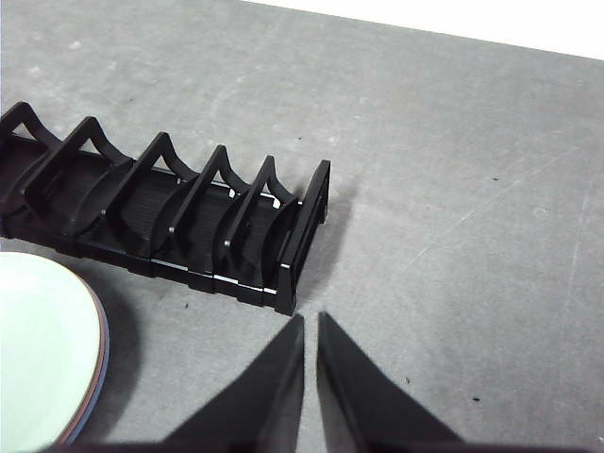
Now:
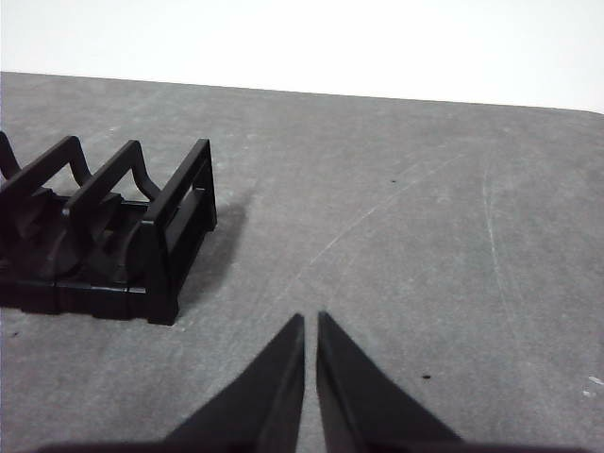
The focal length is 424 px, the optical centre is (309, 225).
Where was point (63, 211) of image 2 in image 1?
[225, 242]
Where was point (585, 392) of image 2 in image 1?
[600, 437]
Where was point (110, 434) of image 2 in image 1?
hidden
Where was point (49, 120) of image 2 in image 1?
[183, 63]
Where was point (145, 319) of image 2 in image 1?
[273, 308]
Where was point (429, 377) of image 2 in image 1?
[479, 399]
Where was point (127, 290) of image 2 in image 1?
[262, 289]
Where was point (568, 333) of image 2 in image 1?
out of view
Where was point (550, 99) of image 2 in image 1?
out of view
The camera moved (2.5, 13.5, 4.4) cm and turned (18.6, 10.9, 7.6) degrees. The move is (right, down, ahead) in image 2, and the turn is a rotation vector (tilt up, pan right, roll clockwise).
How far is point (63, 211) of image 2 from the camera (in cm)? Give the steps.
In image 1: (225, 242)
Lens distortion: small
Without the rotation = (225, 242) rotated by (-18.6, -10.9, -7.6) degrees = (140, 411)
Shift in y = 411 − 211 = 200 px
Pixels from centre = 411 − 225 = 186 px
Depth = (focal length × move down − pixels from centre × move ahead) ÷ shift = (424 × 13.5 − 186 × 4.4) ÷ 200 = (5724 − 818.4) ÷ 200 = 4905.6 ÷ 200 = 24.5 cm
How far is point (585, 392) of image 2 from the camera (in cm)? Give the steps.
In image 1: (600, 437)
Lens distortion: small
Without the rotation = (600, 437) rotated by (-18.6, -10.9, -7.6) degrees = (578, 562)
Shift in y = 562 − 392 = 170 px
Pixels from centre = 562 − 225 = 337 px
Depth = (focal length × move down − pixels from centre × move ahead) ÷ shift = (424 × 13.5 − 337 × 4.4) ÷ 170 = (5724 − 1482.8) ÷ 170 = 4241.2 ÷ 170 = 24.9 cm
